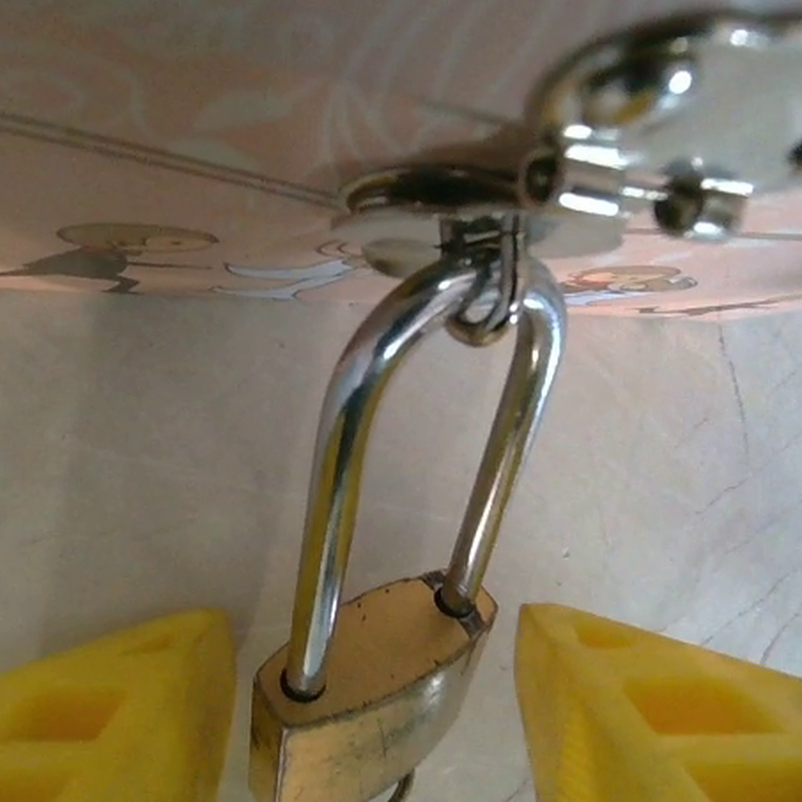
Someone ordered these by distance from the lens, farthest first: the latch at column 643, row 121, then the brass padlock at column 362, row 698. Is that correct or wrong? wrong
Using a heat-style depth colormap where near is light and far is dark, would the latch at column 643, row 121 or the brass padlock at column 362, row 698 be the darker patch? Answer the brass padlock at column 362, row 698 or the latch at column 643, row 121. the brass padlock
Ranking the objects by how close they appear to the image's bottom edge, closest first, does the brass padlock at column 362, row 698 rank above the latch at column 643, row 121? yes
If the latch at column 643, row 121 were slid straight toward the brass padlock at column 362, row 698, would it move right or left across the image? left
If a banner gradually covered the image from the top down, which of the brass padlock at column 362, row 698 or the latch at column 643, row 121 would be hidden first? the latch
